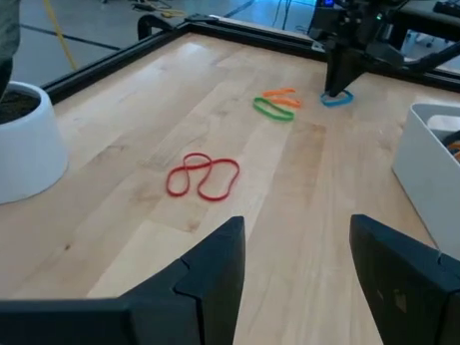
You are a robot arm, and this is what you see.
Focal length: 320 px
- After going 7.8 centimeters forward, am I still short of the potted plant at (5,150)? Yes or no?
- Yes.
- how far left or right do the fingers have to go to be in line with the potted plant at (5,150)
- 21.7 centimeters left.
